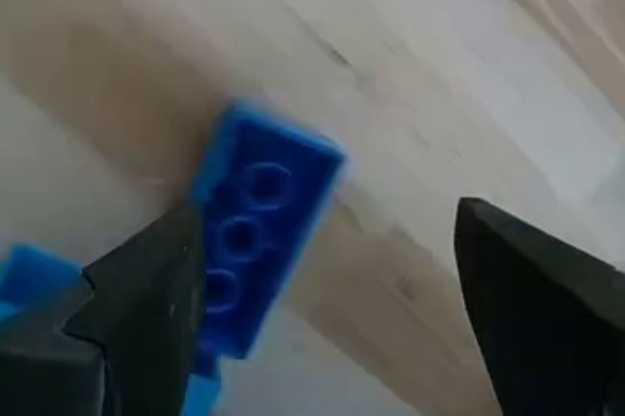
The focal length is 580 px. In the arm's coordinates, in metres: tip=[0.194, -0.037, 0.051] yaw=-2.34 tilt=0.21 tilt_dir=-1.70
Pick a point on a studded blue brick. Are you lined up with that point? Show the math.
Studded blue brick: pixel (249, 224)
Going straight down, the gripper lands at: (283, 162)
Offset right in the picture ~ -0.009 m
Offset up in the picture ~ -0.016 m
Picture right, in the arm's axes = (cos(yaw), sin(yaw)) = (cos(-2.34), sin(-2.34)) = (-0.696, -0.718)
Picture up, in the arm's axes = (-sin(yaw), cos(yaw)) = (0.718, -0.696)
Move = offset right * picture right + offset up * picture up = -0.009 * (-0.696, -0.718) + (-0.016) * (0.718, -0.696) = (-0.005, 0.018) m
Goal = tip + move = (0.194, -0.037) + (-0.005, 0.018) = (0.189, -0.019) m
Distance to move = sqrt((-0.005)**2 + 0.018**2) = 0.019 m
Lined up (within 0.02 m)? 0.019 < 0.02, so yes
